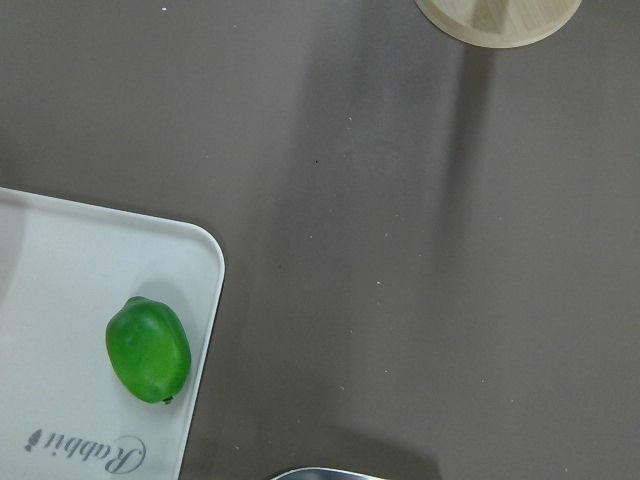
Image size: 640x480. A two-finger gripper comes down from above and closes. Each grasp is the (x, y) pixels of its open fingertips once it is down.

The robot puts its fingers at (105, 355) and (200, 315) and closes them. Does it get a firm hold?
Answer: Yes

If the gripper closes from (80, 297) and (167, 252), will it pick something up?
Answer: No

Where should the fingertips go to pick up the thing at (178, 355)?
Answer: [[139, 403], [169, 293]]

